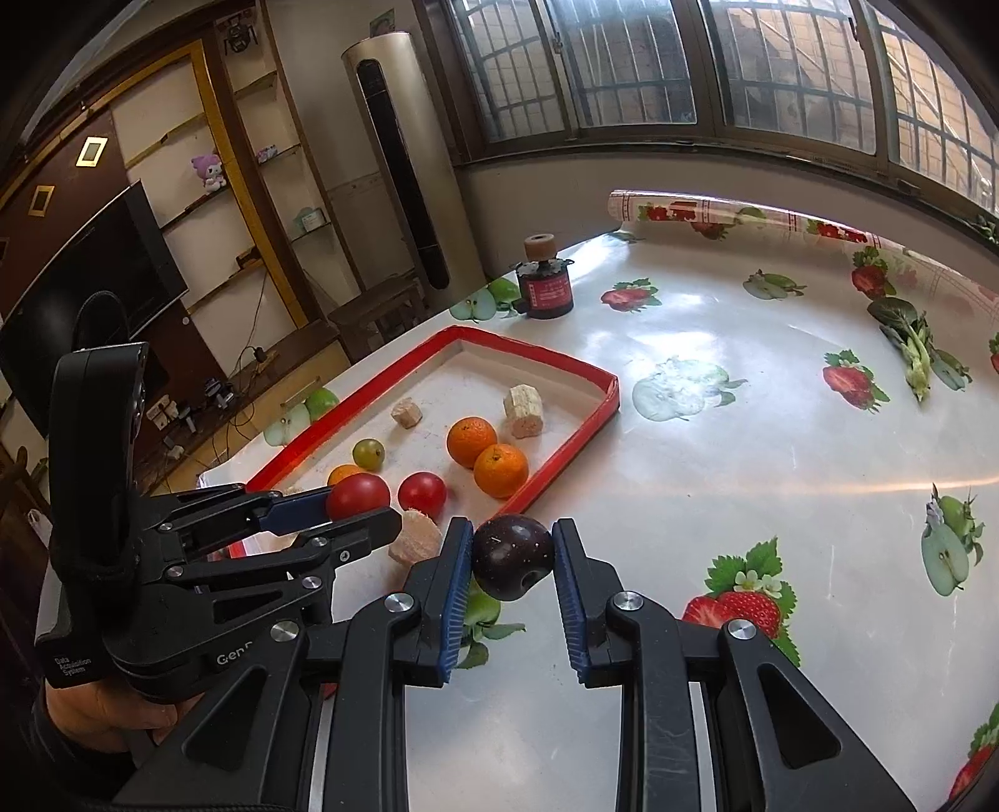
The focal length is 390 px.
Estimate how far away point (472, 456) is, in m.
0.266
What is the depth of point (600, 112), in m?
1.241
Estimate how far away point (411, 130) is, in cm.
139.8
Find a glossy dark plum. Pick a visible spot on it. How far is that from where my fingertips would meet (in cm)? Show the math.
Where the fingertips would meet: pixel (512, 536), depth: about 12.9 cm
Glossy dark plum: pixel (514, 556), depth: about 11.1 cm
Forward = object depth - fingertip depth = 11.1 - 12.9 = -1.8 cm
Right of the fingertips: about 0.0 cm
Down from the fingertips: about 0.1 cm
Total distance = sqrt(forward^2 + right^2 + down^2) = sqrt((-1.8)^2 + 0.0^2 + 0.1^2) = 1.8 cm
